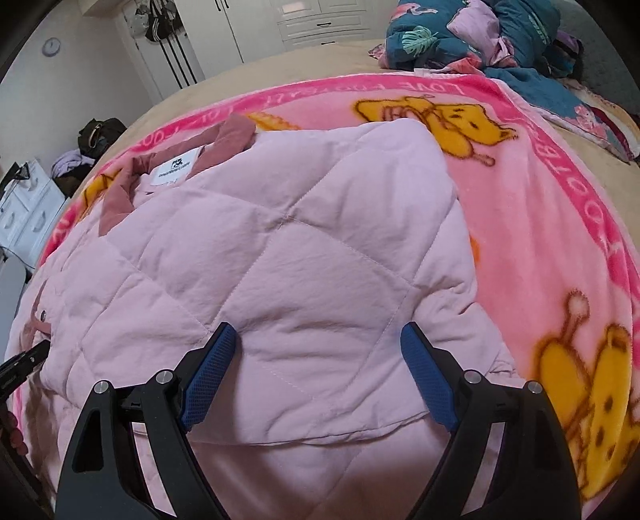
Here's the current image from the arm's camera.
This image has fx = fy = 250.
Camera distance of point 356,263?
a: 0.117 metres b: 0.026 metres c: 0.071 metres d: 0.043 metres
a
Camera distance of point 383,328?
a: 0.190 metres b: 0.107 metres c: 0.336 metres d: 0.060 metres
b
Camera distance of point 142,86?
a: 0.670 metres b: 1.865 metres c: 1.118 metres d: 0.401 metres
b
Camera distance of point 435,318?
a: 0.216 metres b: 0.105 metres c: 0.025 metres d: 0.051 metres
b
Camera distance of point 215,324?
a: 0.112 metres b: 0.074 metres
a
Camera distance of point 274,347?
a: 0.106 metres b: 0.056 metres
a
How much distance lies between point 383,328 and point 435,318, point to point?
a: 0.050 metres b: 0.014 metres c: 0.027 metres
c
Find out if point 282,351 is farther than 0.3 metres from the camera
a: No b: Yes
a
